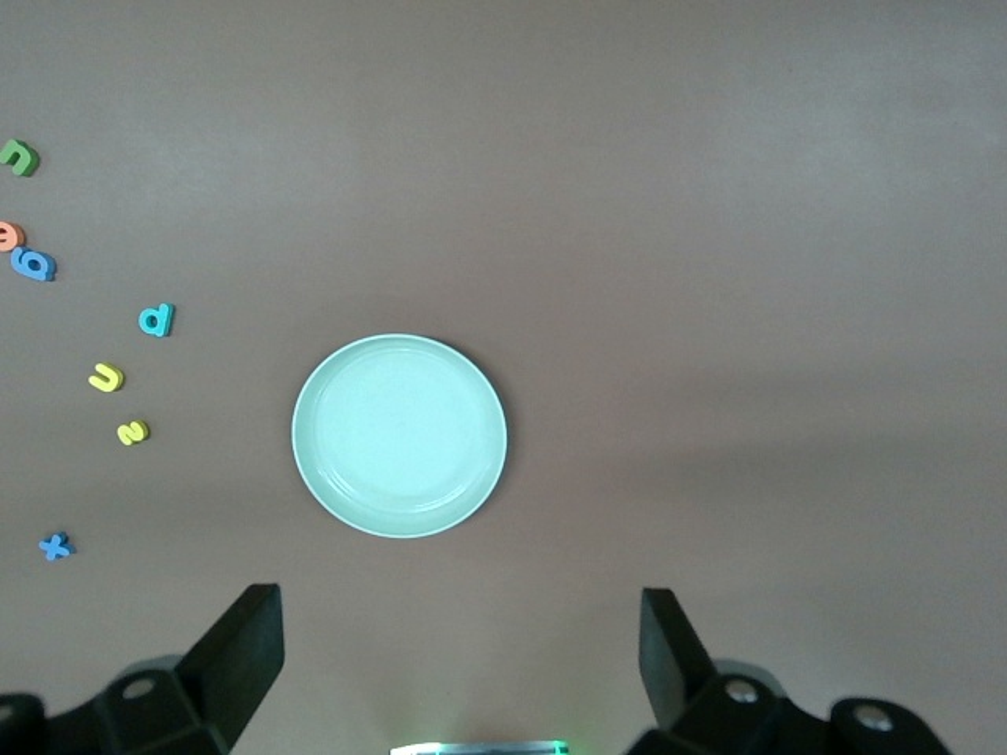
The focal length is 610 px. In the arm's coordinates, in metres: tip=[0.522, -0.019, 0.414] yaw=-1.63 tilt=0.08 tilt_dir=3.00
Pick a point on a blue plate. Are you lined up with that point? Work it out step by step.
Blue plate: at (400, 428)
Where the gripper would land: (493, 358)
Gap right in the picture: about -0.090 m
Gap up in the picture: about -0.065 m
Picture right, in the arm's axes = (cos(yaw), sin(yaw)) = (cos(-1.63), sin(-1.63)) = (-0.059, -0.998)
Picture up, in the arm's axes = (-sin(yaw), cos(yaw)) = (0.998, -0.059)
Move = gap right * picture right + gap up * picture up = -0.090 * (-0.059, -0.998) + (-0.065) * (0.998, -0.059) = (-0.060, 0.094) m
Target = tip + move = (0.522, -0.019) + (-0.060, 0.094) = (0.462, 0.075) m
Length of the move = sqrt((-0.060)^2 + 0.094^2) = 0.112 m
Lined up (within 0.02 m)? 0.112 >= 0.02, so no
